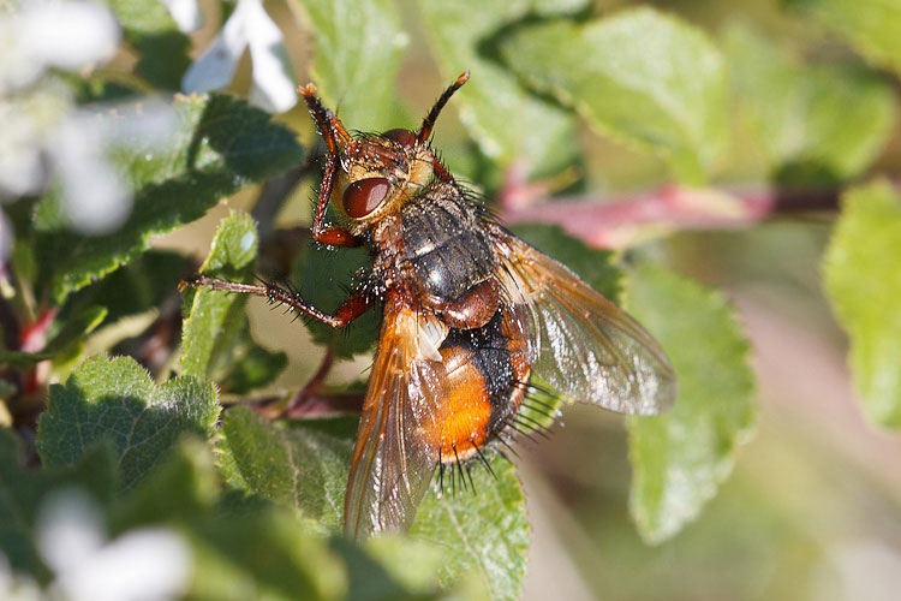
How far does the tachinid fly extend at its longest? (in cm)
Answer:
1.3
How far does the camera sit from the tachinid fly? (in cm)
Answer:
4.9
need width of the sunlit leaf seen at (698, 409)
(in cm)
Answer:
0.5
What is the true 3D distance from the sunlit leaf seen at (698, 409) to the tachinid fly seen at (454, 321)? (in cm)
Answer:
1.6
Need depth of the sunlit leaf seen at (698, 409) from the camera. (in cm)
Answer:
6.0
